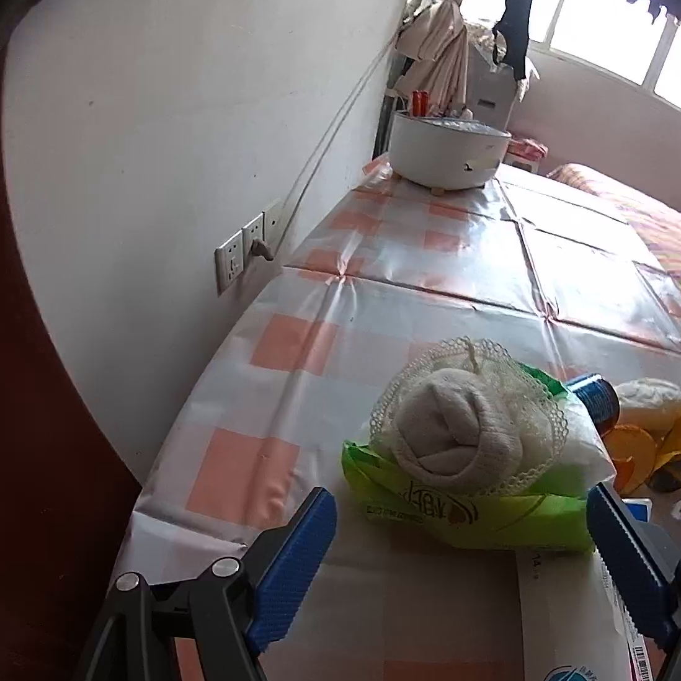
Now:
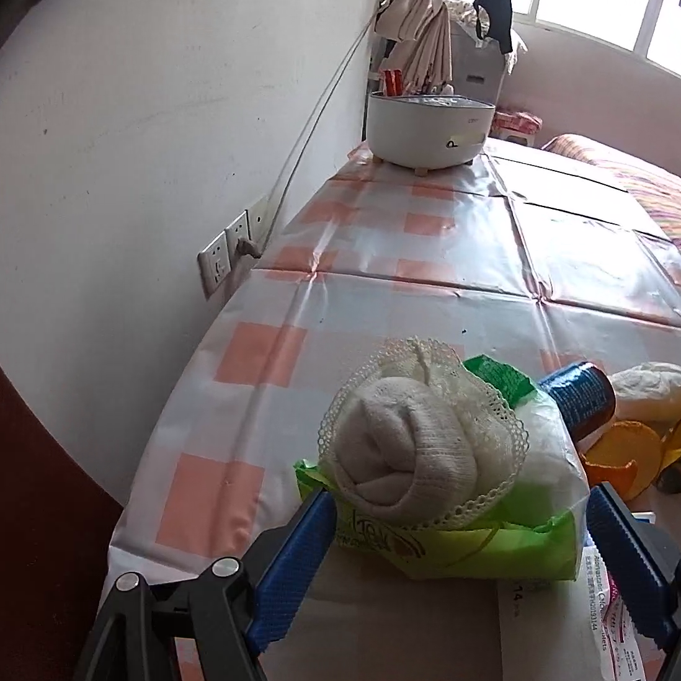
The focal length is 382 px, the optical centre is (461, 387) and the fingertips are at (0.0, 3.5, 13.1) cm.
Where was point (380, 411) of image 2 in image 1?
[449, 393]
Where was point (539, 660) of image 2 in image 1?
[560, 615]
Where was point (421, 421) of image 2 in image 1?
[484, 404]
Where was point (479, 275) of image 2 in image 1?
[493, 292]
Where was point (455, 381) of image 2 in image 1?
[503, 376]
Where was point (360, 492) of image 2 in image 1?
[422, 464]
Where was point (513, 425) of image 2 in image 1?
[554, 414]
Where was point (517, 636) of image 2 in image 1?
[538, 596]
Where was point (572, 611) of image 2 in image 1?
[589, 570]
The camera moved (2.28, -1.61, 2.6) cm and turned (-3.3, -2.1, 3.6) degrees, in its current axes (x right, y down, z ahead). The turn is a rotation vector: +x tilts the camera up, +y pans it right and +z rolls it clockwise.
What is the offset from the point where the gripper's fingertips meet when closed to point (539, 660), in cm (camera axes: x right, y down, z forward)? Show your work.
Same point in image 1: (560, 615)
Lens distortion: too large to triangulate
Depth by eye ≈ 11.2 cm
Right of the camera ≈ 2.9 cm
Down from the camera ≈ 10.1 cm
Offset = (right, down, depth) - fingertips = (2.9, 10.1, 11.2) - (0.0, 3.5, 13.1) = (2.9, 6.6, -1.9) cm
Would the fingertips close on that exact spot? no
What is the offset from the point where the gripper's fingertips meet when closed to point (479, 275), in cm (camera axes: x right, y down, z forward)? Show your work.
Same point in image 1: (493, 292)
Lens distortion: small
Without the rotation = (493, 292) rotated by (3.3, 2.1, -3.6) degrees = (501, 266)
Parallax in x = 501 - 479 = 22 px
Pixels from centre = 501 - 461 = 40 px
Depth = (focal length × move right - pixels from centre × move ahead) / parallax = (382 × 2.28 - 40 × 2.6) / 22 = (870.96 - 104) / 22 = 766.96 / 22 = 34.9 cm
Right of the camera ≈ 1.7 cm
Down from the camera ≈ -10.5 cm
Offset = (right, down, depth) - fingertips = (1.7, -10.5, 34.9) - (0.0, 3.5, 13.1) = (1.7, -14.0, 21.8) cm
Would the fingertips close on that exact spot? no
